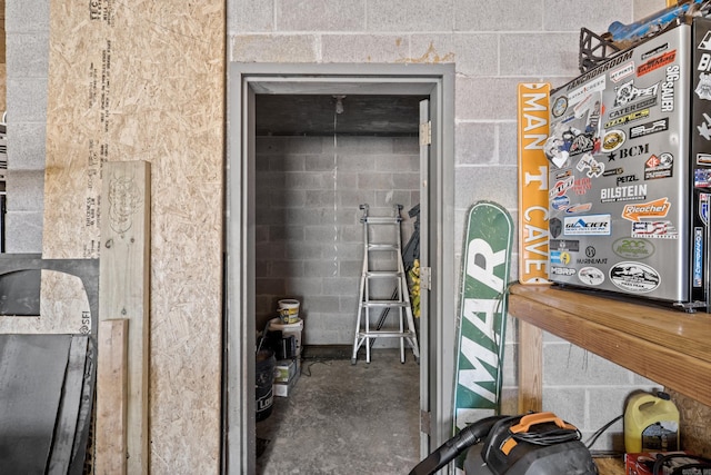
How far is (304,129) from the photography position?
3459 millimetres

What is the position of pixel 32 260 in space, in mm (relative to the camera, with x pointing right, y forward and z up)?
(-1273, 1354, -92)

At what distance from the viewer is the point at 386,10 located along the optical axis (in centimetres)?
144

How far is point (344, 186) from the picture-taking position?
3629 millimetres

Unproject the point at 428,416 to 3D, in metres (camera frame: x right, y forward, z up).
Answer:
(0.34, 1.58, -0.82)

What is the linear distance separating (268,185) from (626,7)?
304 centimetres

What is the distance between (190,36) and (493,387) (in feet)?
6.31

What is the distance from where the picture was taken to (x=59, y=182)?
1408mm

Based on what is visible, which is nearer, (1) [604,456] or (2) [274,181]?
(1) [604,456]

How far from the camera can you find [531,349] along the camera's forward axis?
1.27m

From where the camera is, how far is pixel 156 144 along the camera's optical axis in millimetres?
1425

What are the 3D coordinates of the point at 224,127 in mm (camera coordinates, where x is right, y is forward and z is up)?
(-556, 1462, 469)

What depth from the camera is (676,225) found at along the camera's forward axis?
778 mm

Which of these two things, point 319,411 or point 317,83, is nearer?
point 317,83

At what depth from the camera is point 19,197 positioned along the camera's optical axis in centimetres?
143

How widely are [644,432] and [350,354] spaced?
256 centimetres

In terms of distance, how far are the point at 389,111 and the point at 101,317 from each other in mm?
2471

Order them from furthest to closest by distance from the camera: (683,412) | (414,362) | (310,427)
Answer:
1. (414,362)
2. (310,427)
3. (683,412)

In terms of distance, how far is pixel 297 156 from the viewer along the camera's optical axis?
11.9ft

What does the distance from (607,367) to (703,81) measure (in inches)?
44.9

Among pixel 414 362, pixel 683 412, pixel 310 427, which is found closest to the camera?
pixel 683 412

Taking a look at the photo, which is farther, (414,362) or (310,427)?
(414,362)

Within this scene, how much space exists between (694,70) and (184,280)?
170cm
